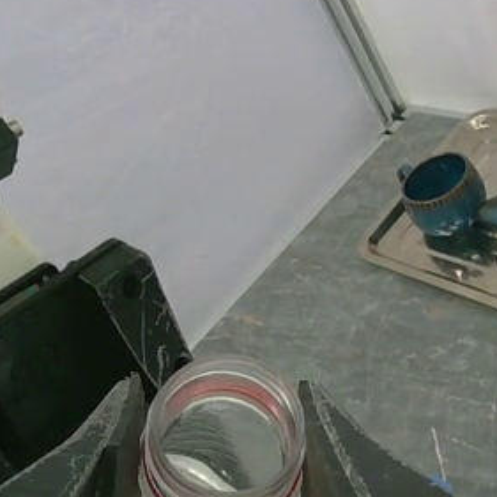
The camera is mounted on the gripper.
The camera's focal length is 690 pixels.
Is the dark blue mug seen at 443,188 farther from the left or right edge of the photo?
left
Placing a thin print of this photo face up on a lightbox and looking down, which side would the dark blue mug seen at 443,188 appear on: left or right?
right
